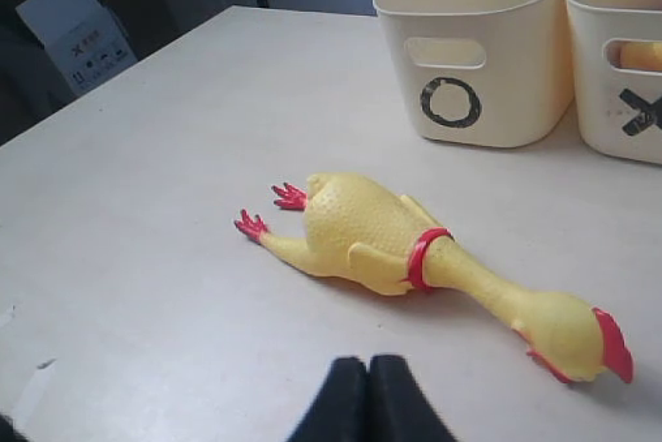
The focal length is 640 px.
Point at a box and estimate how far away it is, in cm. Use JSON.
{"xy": [78, 33], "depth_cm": 165.0}
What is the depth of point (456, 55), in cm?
58.6
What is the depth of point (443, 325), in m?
0.473
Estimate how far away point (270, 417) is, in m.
0.448
